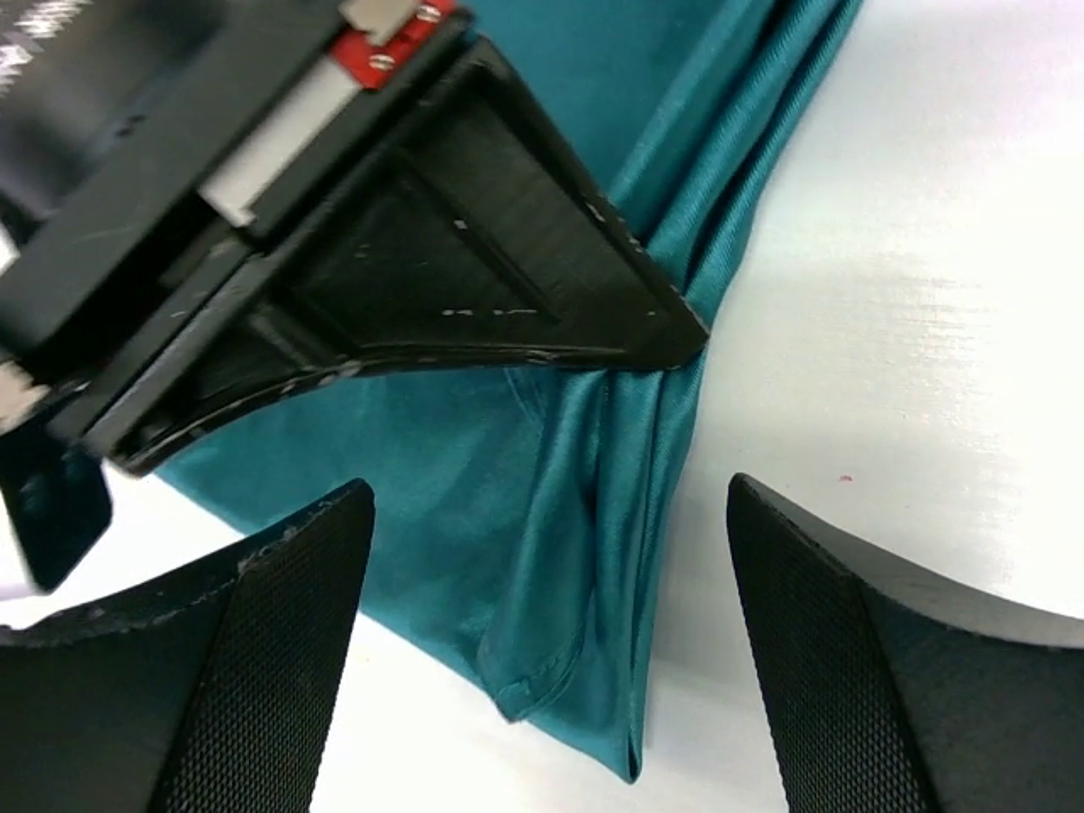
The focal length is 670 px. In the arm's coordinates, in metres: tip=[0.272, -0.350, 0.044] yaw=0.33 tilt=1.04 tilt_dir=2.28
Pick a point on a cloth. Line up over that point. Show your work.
Cloth: pixel (525, 483)
Spot straight below the gripper: (601, 485)
Offset right in the image: about -0.028 m
Offset up in the image: about -0.001 m
Image right, in the arm's axes = (cos(yaw), sin(yaw)) = (cos(0.33), sin(0.33)) = (0.946, 0.324)
Image up, in the arm's axes = (-sin(yaw), cos(yaw)) = (-0.324, 0.946)
Move = offset right * image right + offset up * image up = -0.028 * (0.946, 0.324) + (-0.001) * (-0.324, 0.946) = (-0.026, -0.010) m
New position = tip + move = (0.272, -0.350) + (-0.026, -0.010) = (0.246, -0.360) m
Length of the move = sqrt((-0.026)^2 + (-0.010)^2) = 0.028 m
Already lined up (within 0.02 m)? 0.028 >= 0.02, so no
